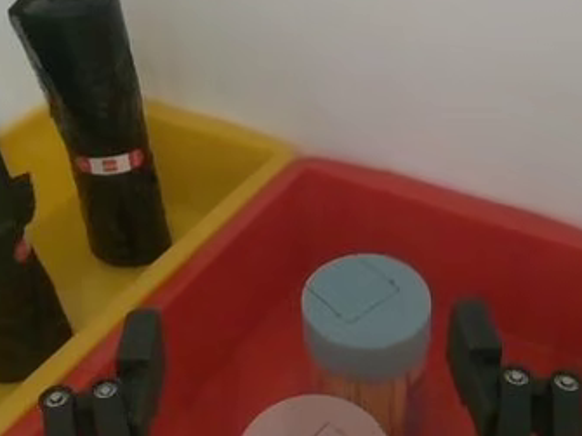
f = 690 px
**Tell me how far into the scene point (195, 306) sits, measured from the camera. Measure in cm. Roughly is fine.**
about 30 centimeters

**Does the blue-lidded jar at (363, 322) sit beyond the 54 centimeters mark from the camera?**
no

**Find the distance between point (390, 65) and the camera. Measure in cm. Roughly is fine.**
about 30 centimeters

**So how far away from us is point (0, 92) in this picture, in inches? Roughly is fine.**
about 20 inches

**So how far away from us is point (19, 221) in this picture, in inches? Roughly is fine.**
about 12 inches

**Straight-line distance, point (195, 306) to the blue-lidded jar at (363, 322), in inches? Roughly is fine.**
about 3 inches

